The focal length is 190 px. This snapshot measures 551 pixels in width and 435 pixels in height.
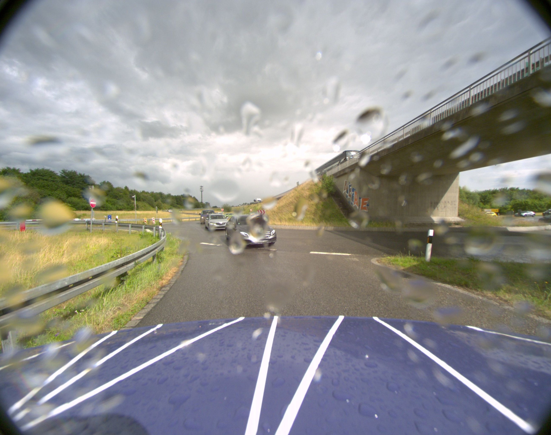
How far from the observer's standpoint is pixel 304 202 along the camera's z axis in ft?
77.7

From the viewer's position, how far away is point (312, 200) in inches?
930

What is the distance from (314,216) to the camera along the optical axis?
20.8 metres

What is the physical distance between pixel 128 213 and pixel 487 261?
3094 inches

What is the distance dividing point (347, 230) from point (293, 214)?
8.46m

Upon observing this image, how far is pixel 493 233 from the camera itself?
1354 cm

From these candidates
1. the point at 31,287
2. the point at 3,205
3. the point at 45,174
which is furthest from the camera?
the point at 45,174

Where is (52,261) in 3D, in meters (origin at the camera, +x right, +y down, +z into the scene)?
(-8.10, 1.53, 7.01)

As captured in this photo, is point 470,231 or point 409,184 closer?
point 470,231

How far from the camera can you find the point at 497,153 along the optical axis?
12402 millimetres

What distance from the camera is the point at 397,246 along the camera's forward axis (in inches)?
371

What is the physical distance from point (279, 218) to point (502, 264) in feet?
59.9

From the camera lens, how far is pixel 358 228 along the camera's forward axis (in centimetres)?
1525

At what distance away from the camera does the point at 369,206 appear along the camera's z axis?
20.3 meters

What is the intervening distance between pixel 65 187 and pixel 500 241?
118m

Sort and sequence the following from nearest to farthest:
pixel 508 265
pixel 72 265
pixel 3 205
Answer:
pixel 508 265
pixel 72 265
pixel 3 205

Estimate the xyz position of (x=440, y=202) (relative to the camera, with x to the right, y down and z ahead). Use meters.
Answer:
(17.69, -1.90, 20.90)

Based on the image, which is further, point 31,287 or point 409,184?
point 409,184

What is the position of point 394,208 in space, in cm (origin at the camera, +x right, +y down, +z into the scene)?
(1257, -120, 2056)

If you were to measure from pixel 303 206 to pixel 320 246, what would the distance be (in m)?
14.2

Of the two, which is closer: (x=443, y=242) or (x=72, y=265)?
(x=72, y=265)

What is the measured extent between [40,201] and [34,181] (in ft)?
189

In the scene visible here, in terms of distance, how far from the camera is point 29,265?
20.7 feet
